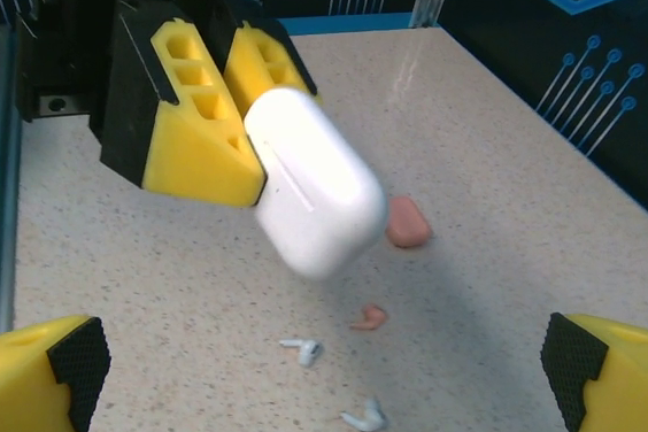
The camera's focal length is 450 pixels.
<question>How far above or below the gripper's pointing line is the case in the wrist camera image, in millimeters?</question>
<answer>up: 12 millimetres</answer>
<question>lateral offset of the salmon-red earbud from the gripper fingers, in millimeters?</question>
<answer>right: 44 millimetres</answer>
